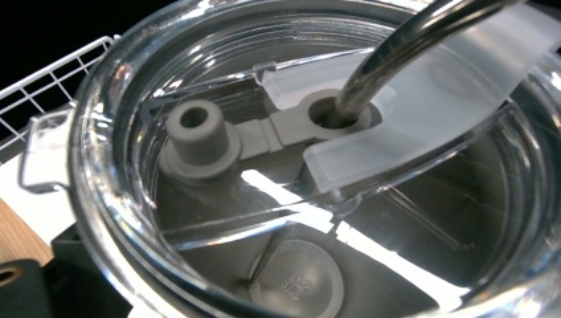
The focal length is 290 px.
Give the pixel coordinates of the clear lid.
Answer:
(318,199)

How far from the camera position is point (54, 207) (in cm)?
22.1
